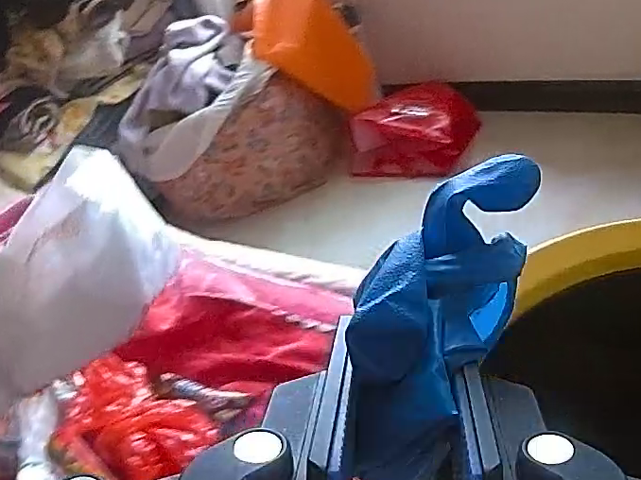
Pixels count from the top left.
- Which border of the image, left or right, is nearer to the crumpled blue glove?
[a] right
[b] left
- a
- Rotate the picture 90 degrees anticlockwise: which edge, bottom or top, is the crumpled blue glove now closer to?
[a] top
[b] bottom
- a
